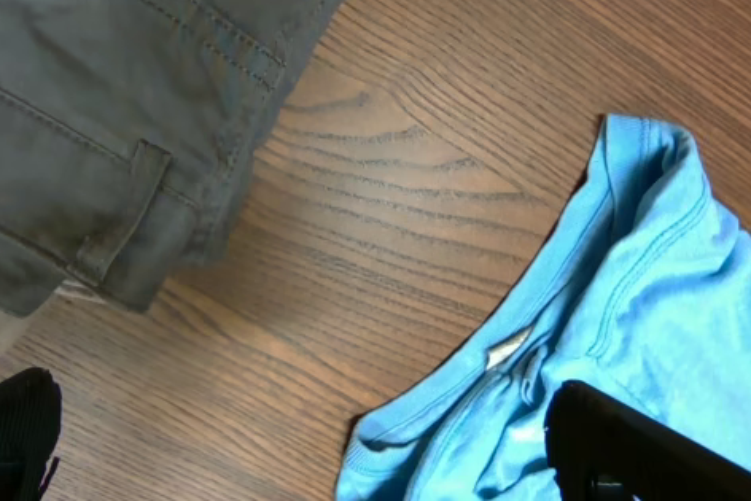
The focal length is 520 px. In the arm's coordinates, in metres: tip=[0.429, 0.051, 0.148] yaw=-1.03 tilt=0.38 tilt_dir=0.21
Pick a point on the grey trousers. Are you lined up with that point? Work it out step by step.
Grey trousers: at (48, 70)
Going straight down, the gripper lands at: (263, 253)
Offset right in the picture ≈ -0.069 m
Offset up in the picture ≈ 0.070 m
Picture right, in the arm's axes = (cos(yaw), sin(yaw)) = (cos(-1.03), sin(-1.03)) = (0.515, -0.857)
Picture up, in the arm's axes = (-sin(yaw), cos(yaw)) = (0.857, 0.515)
Move = offset right · picture right + offset up · picture up = -0.069 · (0.515, -0.857) + 0.070 · (0.857, 0.515) = (0.024, 0.095) m
Target = tip + move = (0.429, 0.051) + (0.024, 0.095) = (0.453, 0.146) m
Distance to move = √(0.024² + 0.095²) = 0.098 m
Lined up (within 0.02 m)? 0.098 ≥ 0.02, so no
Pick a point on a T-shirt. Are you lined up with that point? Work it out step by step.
T-shirt: at (649, 310)
Going straight down, the gripper lands at: (263, 253)
Offset right in the picture ≈ 0.192 m
Offset up in the picture ≈ -0.029 m
Picture right, in the arm's axes = (cos(yaw), sin(yaw)) = (cos(-1.03), sin(-1.03)) = (0.515, -0.857)
Picture up, in the arm's axes = (-sin(yaw), cos(yaw)) = (0.857, 0.515)
Move = offset right · picture right + offset up · picture up = 0.192 · (0.515, -0.857) + (-0.029) · (0.857, 0.515) = (0.074, -0.179) m
Target = tip + move = (0.429, 0.051) + (0.074, -0.179) = (0.503, -0.128) m
Distance to move = √(0.074² + (-0.179)²) = 0.194 m
Lined up (within 0.02 m)? 0.194 ≥ 0.02, so no
